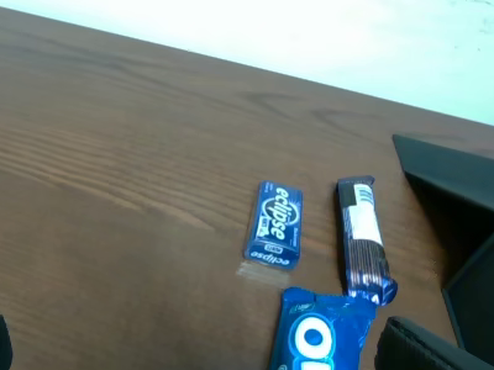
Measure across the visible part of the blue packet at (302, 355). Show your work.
Physical span: about 4.6 cm
Edge pixels: (273, 349), (357, 368)
Span in the image = sqrt((357 - 273)^2 + (368 - 349)^2) = 86 px
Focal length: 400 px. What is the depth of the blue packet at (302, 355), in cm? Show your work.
Depth = focal length * physical span / span in the image = 400 * 4.6 / 86 = 21.4 cm
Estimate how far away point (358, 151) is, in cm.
45.6
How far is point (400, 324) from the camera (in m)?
0.087
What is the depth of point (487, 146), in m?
0.516
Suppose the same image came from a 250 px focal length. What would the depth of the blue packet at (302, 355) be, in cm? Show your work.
Depth = focal length * physical span / span in the image = 250 * 4.6 / 86 = 13.4 cm
